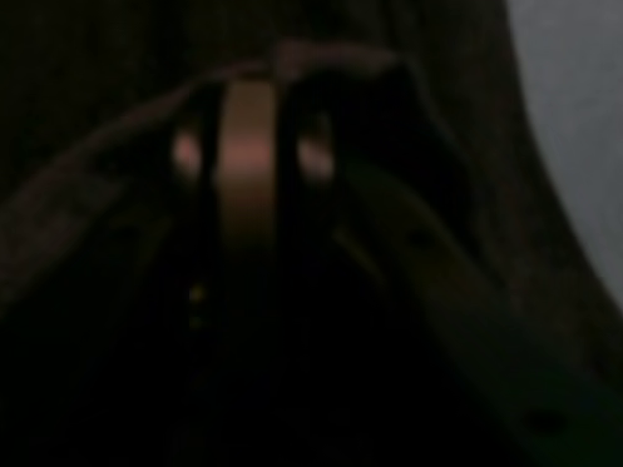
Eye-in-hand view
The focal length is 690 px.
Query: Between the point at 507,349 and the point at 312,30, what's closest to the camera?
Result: the point at 507,349
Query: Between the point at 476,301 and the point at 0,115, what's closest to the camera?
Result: the point at 476,301
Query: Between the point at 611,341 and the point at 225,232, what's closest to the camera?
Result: the point at 225,232
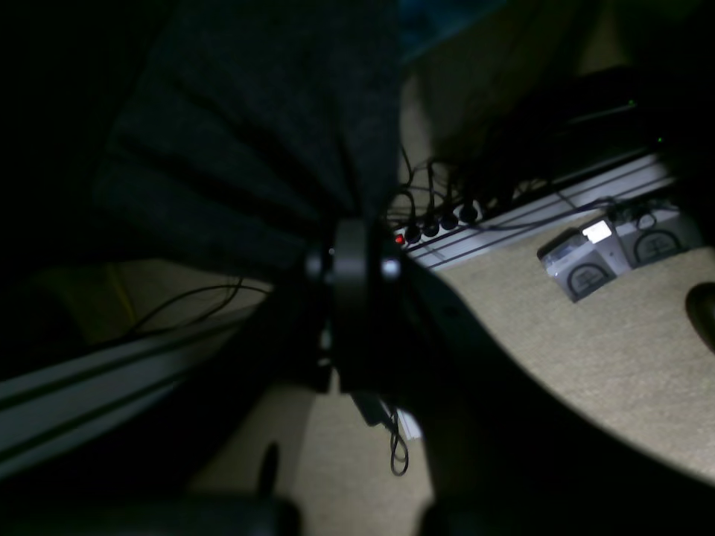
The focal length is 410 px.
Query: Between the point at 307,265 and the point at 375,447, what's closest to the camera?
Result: the point at 307,265
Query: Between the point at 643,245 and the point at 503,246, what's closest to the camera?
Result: the point at 643,245
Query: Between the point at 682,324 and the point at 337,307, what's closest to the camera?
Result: the point at 337,307
